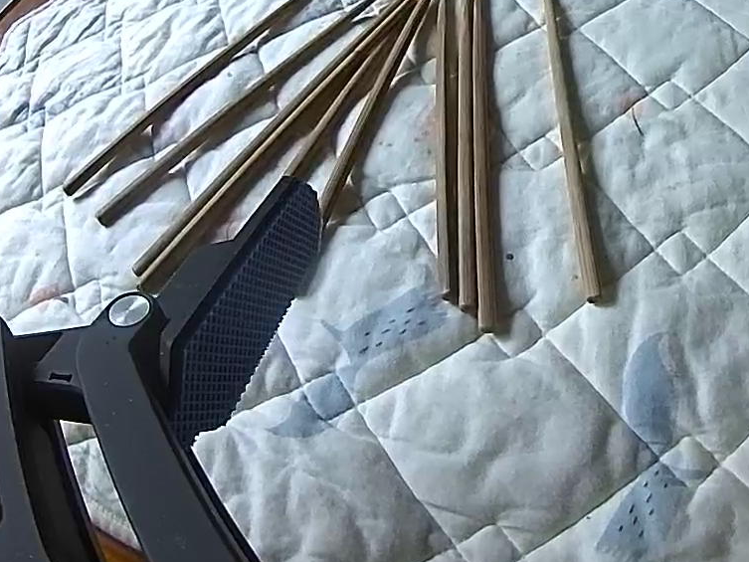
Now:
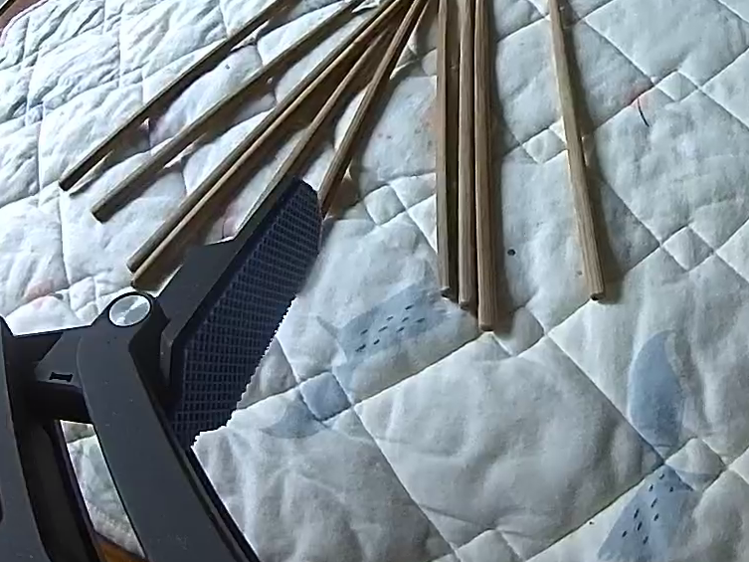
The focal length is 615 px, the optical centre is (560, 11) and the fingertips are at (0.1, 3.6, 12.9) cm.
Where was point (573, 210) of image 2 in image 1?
[570, 216]
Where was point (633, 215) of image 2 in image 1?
[627, 221]
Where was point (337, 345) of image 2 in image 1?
[341, 347]
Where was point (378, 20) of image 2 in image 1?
[378, 29]
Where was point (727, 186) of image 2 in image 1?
[719, 193]
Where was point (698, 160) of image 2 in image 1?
[691, 168]
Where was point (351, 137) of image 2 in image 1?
[352, 145]
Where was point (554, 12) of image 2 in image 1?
[550, 22]
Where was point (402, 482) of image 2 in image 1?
[405, 480]
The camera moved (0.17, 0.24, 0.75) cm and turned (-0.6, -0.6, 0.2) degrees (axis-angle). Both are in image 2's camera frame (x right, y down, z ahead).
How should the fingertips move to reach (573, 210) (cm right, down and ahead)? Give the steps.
Match in image 1: (570, 216)
Lens distortion: small
Without the rotation = (570, 216) rotated by (0.6, 0.6, -0.2) degrees = (577, 209)
Disparity in x = 577 - 573 = 4 px, too small to triangulate
Estimated depth ≈ 24.0 cm
Right of the camera ≈ 0.5 cm
Down from the camera ≈ 8.1 cm
From the fingertips = (right, down, depth) - fingertips = (0.5, 8.1, 24.0) - (0.1, 3.6, 12.9) = (0.4, 4.5, 11.1) cm
Would the fingertips close on that exact spot? no
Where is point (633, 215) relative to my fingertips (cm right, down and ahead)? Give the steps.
Match in image 1: (627, 221)
Lens distortion: small
Without the rotation = (627, 221) rotated by (0.6, 0.6, -0.2) degrees = (634, 214)
Disparity in x = 634 - 633 = 1 px, too small to triangulate
Estimated depth ≈ 23.9 cm
Right of the camera ≈ 3.0 cm
Down from the camera ≈ 8.3 cm
From the fingertips = (right, down, depth) - fingertips = (3.0, 8.3, 23.9) - (0.1, 3.6, 12.9) = (2.9, 4.7, 11.0) cm
Would the fingertips close on that exact spot? no
